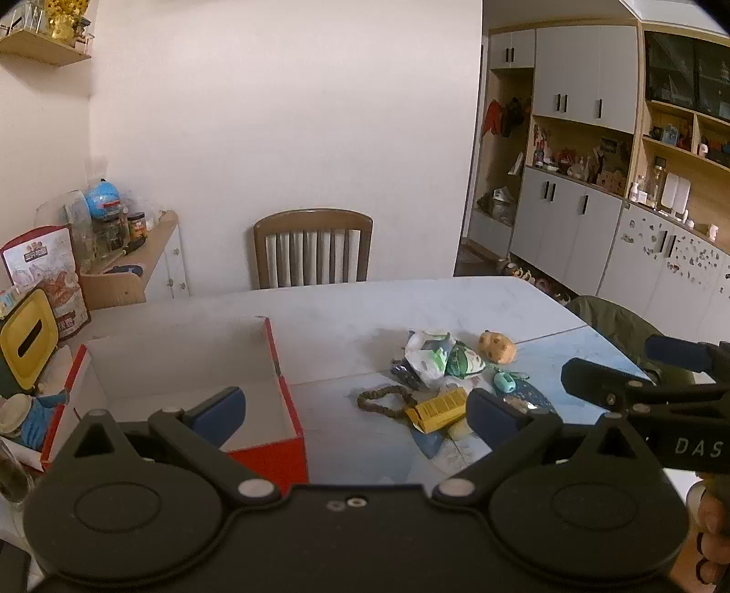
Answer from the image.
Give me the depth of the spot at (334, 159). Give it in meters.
About 1.24m
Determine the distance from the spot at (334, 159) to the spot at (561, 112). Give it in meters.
About 1.95m
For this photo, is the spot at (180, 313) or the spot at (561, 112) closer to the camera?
The spot at (180, 313)
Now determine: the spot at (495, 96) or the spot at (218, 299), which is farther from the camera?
The spot at (495, 96)
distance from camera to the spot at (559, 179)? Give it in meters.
About 2.10m
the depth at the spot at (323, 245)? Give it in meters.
About 1.31m
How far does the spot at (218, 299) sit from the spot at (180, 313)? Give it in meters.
About 0.09m
